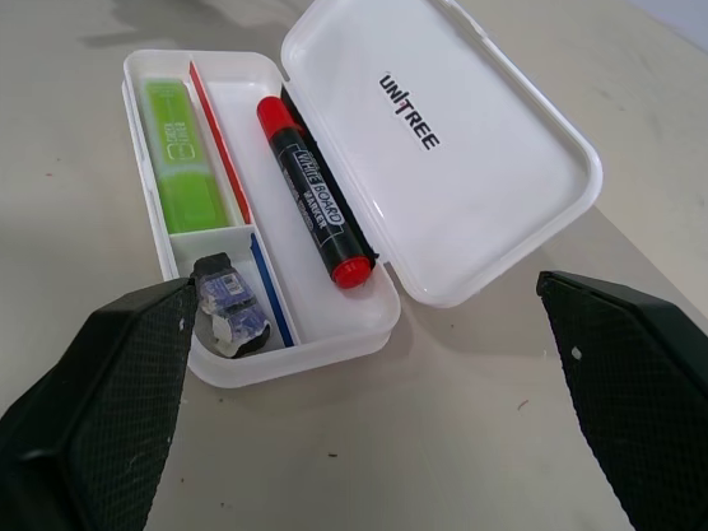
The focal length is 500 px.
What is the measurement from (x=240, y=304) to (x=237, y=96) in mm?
151

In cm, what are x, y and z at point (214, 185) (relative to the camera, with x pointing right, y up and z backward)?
(-6.5, 3.8, -23.1)

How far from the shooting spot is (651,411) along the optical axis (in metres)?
0.07

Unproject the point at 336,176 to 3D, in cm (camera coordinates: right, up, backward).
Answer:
(-0.9, 4.5, -25.1)

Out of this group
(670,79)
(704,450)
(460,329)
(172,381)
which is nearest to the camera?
(704,450)

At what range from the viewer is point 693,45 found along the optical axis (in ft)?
1.77

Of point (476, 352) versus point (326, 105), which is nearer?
point (476, 352)

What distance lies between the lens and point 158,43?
305mm

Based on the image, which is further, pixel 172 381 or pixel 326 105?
pixel 326 105

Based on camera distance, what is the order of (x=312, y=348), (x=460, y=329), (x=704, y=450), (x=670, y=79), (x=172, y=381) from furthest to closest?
(x=670, y=79) → (x=460, y=329) → (x=312, y=348) → (x=172, y=381) → (x=704, y=450)

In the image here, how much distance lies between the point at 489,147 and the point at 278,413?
0.455 feet

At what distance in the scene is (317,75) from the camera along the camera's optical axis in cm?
28.4

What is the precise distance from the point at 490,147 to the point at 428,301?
7.1 centimetres

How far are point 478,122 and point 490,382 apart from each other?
11.2cm

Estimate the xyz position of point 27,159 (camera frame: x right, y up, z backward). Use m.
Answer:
(-0.155, 0.050, -0.228)

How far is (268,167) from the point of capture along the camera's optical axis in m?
0.26

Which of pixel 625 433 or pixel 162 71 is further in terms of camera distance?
pixel 162 71

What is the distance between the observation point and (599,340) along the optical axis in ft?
0.27

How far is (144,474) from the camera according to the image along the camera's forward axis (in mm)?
72

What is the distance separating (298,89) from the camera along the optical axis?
0.943 ft

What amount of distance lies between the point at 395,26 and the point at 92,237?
0.18 metres

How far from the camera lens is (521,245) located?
19.8cm

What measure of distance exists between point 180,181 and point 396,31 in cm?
13.2
